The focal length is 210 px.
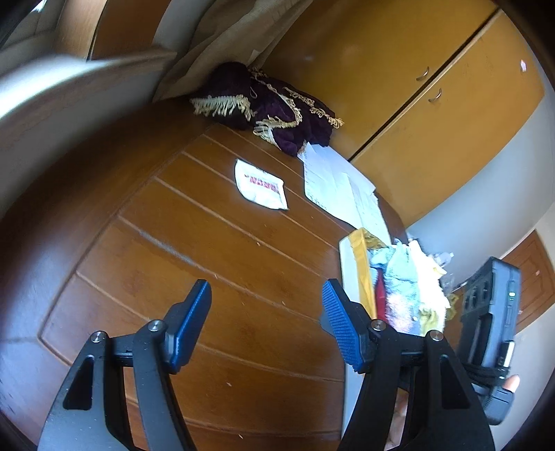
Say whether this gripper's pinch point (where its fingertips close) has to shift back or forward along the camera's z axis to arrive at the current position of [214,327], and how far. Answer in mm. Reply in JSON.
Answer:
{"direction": "forward", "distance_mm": 23}

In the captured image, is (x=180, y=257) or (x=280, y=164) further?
(x=280, y=164)

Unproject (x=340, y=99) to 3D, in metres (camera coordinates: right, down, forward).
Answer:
(0.211, -0.370, 0.510)

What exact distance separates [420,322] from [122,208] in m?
0.38

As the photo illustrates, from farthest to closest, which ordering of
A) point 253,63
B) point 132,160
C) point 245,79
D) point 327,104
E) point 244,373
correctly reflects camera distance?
point 327,104 → point 253,63 → point 245,79 → point 132,160 → point 244,373

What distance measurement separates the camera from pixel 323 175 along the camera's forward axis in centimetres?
44.7

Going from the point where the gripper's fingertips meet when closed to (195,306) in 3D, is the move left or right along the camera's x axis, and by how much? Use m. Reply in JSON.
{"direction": "left", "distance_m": 0.032}

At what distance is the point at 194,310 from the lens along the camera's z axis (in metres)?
0.08

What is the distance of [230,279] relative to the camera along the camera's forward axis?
0.19m

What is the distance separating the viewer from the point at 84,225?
0.423 ft

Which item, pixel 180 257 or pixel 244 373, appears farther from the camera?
pixel 180 257

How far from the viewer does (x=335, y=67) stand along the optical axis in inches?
17.59

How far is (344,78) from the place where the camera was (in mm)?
464

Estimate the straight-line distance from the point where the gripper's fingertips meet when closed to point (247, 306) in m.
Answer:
0.06

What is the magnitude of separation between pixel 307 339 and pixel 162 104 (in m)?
0.39

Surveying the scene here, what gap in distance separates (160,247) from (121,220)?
4.4 centimetres

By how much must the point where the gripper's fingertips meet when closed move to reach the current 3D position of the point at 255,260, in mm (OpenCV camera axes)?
(-12, -2, 85)

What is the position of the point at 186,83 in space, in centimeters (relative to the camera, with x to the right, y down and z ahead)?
(-13.4, -23.8, 27.4)

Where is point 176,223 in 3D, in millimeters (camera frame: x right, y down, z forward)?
(-84, -4, 186)

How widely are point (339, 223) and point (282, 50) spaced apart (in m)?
0.49

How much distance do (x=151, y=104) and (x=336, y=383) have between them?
45.3cm

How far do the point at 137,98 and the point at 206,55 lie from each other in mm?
123

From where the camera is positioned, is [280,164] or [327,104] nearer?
[280,164]

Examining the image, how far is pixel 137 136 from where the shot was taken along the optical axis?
21.3cm

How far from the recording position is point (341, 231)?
0.35 meters

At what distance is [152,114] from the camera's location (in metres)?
0.25

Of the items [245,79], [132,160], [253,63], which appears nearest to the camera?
[132,160]
